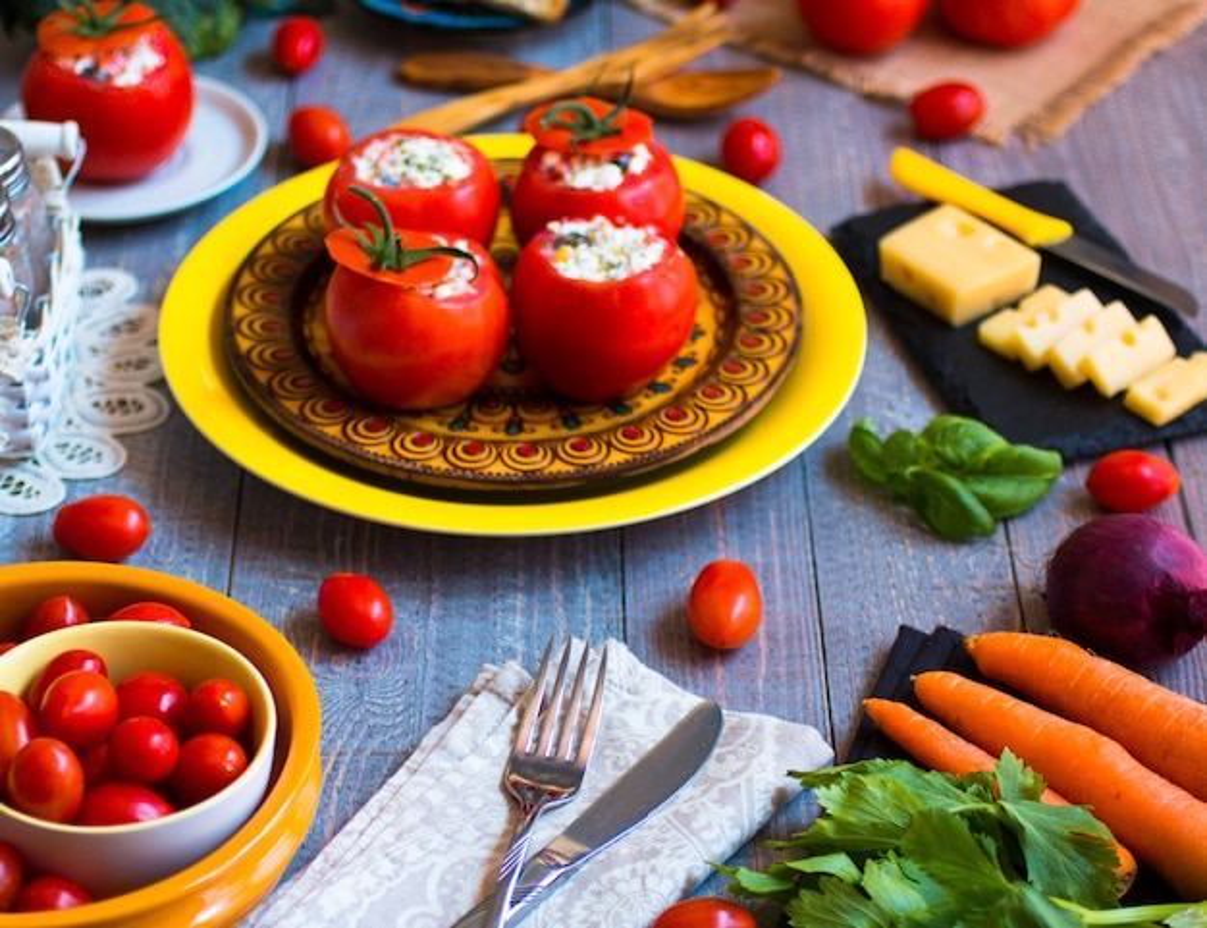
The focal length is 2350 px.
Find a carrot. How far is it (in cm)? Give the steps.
Location: (961, 759)
Edges: (864, 701), (1134, 867)
Size in pixels = sqrt((1134 - 864)**2 + (867 - 701)**2) = 317 px
Real size ~ 12.0 cm
Depth = focal length * real size / size in pixels = 2350 * 12.0 / 317 = 89.0 cm
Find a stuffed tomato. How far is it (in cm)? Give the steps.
Location: (413, 313)
Edges: (340, 228), (477, 388)
Size in pixels = sqrt((477 - 340)**2 + (388 - 228)**2) = 211 px
Real size ~ 8.7 cm
Depth = focal length * real size / size in pixels = 2350 * 8.7 / 211 = 96.9 cm
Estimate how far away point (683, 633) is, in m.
0.952
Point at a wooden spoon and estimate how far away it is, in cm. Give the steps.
Location: (644, 93)
Edges: (398, 70), (764, 89)
Size in pixels = sqrt((764 - 398)**2 + (89 - 70)**2) = 366 px
Real size ~ 19.9 cm
Depth = focal length * real size / size in pixels = 2350 * 19.9 / 366 = 127.8 cm
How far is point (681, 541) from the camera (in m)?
0.992
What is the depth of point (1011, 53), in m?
1.348
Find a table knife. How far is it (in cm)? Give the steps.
Location: (1032, 226)
Edges: (889, 161), (1198, 307)
Size in pixels = sqrt((1198 - 889)**2 + (307 - 161)**2) = 342 px
Real size ~ 16.7 cm
Depth = focal length * real size / size in pixels = 2350 * 16.7 / 342 = 114.8 cm
